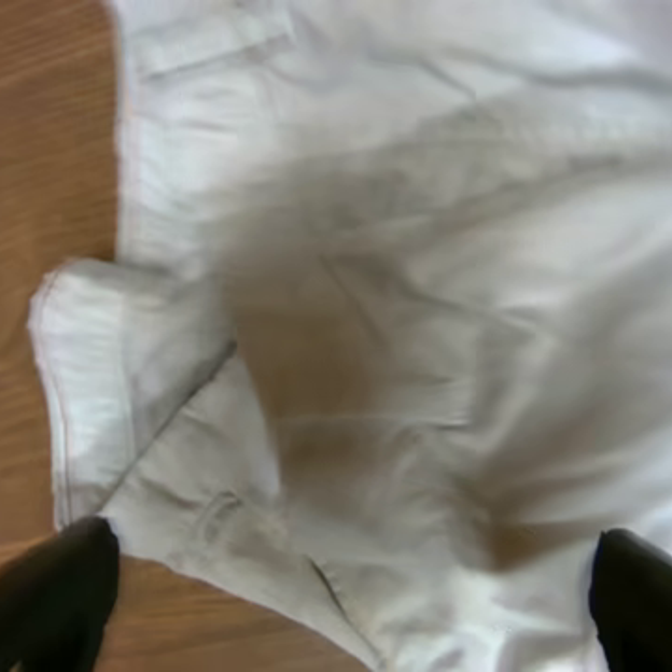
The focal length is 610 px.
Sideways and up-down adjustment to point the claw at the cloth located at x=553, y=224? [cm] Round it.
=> 8 cm right / 0 cm up
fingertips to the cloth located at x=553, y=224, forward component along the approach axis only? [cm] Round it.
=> 18 cm
